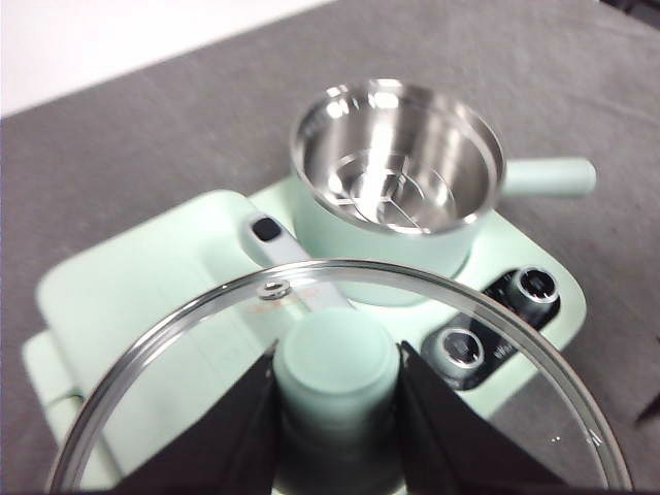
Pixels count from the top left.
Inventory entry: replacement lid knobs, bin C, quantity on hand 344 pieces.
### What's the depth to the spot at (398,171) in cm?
40.6 cm

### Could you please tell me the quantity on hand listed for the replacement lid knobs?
The listed quantity on hand is 344 pieces.

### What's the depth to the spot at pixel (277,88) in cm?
60.7 cm

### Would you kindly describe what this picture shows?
A dark gripper holds a clear, metal-rimmed lid by its pale green knob above a mint-green appliance with two dark knobs and an open metal-lined pot, all on a dark grey surface.

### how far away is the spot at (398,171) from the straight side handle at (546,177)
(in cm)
11.7 cm

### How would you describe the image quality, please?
Fairly bright, slightly soft focus

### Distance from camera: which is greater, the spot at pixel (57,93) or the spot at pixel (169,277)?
the spot at pixel (57,93)

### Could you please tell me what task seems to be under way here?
The gripper seems to be moving a clear lid by its knob, near an open pot.

